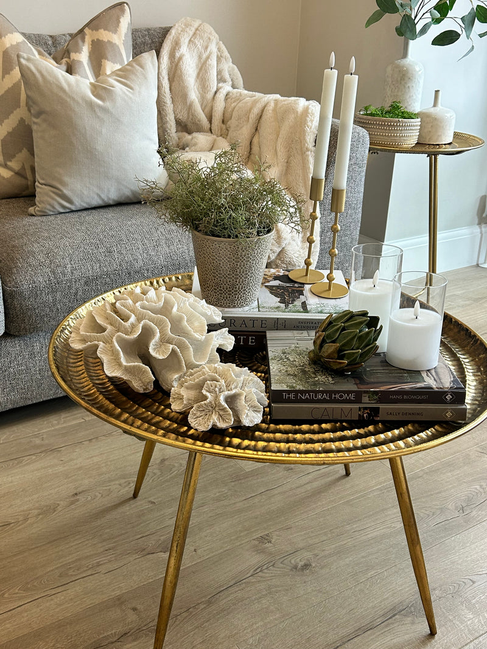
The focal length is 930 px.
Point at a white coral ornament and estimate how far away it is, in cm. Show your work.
Location: (151, 336)
Edges: (70, 337), (231, 335)
Span in pixels = √((231 − 70)² + (337 − 335)²) = 161 px
True span ≈ 24.8 cm
Depth = focal length × true span / span in pixels = 930 × 24.8 / 161 = 143.3 cm
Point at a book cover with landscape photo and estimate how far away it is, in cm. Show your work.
Location: (353, 384)
Edges: (270, 368), (465, 393)
Span in pixels = √((465 − 270)² + (393 − 368)²) = 197 px
True span ≈ 29.7 cm
Depth = focal length × true span / span in pixels = 930 × 29.7 / 197 = 140.2 cm
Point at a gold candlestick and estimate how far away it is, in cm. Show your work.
Location: (333, 253)
Edges: (329, 297), (338, 190)
Span in pixels = √((338 − 329)² + (297 − 190)²) = 107 px
True span ≈ 19.5 cm
Depth = focal length × true span / span in pixels = 930 × 19.5 / 107 = 169.5 cm
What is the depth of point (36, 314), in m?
2.029
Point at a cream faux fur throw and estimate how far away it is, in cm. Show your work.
Location: (237, 117)
Edges: (168, 31), (319, 248)
Span in pixels = √((319 − 168)² + (248 − 31)²) = 264 px
True span ≈ 76.1 cm
Depth = focal length × true span / span in pixels = 930 × 76.1 / 264 = 268.1 cm
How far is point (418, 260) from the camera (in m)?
3.267
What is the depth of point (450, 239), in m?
3.327
